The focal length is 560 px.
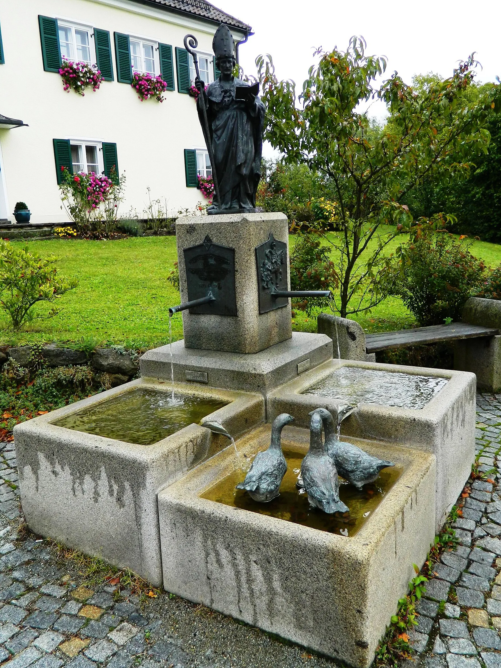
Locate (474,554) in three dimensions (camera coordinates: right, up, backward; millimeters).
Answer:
(1378, -1353, -3460)

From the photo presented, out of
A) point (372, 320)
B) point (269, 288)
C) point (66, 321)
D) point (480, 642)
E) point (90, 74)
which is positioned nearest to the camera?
point (480, 642)

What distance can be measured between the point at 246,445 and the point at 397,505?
1.23 m

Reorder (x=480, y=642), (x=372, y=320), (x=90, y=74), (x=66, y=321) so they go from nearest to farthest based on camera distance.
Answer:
(x=480, y=642) < (x=66, y=321) < (x=372, y=320) < (x=90, y=74)

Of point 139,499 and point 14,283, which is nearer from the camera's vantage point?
point 139,499

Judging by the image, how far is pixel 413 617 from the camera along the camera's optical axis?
9.30 feet

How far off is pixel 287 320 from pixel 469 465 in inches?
74.5

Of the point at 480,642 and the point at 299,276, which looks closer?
the point at 480,642

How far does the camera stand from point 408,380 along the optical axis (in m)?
4.55

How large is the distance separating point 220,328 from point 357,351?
1977mm

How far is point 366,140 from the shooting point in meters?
6.40

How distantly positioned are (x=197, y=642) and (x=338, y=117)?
16.6 feet

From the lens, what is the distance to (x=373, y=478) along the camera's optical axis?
3187 mm

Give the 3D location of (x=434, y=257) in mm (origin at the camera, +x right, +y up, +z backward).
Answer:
(2451, 1015, -7408)

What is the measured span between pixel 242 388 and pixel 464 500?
1.83 meters

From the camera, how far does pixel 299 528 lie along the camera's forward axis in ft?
8.60

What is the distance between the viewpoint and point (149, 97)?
16.7m

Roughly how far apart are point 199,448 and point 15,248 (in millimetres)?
5397

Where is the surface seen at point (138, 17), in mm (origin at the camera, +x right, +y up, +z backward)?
(-3309, 9354, -16280)

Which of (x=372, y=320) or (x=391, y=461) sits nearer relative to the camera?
(x=391, y=461)

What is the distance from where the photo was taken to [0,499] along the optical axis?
428 cm

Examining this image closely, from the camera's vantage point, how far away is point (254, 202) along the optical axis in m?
4.92

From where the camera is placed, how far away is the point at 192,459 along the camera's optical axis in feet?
11.3
